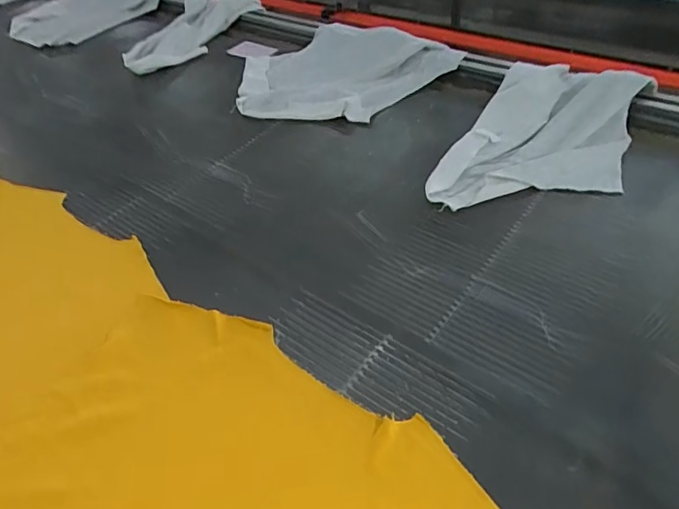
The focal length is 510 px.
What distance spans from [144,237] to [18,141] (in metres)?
0.53

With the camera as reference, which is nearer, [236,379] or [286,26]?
[236,379]

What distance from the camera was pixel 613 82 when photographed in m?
0.96

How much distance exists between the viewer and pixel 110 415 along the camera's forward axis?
55.0 centimetres

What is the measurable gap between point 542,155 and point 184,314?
24.54 inches

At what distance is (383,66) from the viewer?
1182mm

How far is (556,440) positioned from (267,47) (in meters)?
1.17

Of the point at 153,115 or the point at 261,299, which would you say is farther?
the point at 153,115

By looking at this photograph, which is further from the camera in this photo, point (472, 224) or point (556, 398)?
point (472, 224)

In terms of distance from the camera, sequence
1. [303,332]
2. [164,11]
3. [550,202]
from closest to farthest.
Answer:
[303,332], [550,202], [164,11]

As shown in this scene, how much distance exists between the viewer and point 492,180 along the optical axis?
806mm

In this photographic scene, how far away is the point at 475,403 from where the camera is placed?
1.751 feet

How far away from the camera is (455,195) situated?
790mm

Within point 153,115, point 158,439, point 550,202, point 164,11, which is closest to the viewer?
point 158,439

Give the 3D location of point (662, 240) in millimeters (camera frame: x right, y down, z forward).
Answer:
(445, -20, 697)

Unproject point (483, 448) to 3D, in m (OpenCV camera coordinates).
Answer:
(0.141, 0.190, 0.497)

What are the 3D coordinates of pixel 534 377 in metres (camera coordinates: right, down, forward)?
(0.212, 0.134, 0.549)

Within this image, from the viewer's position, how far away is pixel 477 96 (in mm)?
1071

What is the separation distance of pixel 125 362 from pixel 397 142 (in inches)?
24.04

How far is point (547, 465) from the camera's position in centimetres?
48.0

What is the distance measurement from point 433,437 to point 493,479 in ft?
0.21

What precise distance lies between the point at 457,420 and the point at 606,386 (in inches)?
6.44

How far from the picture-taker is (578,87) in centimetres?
97.7
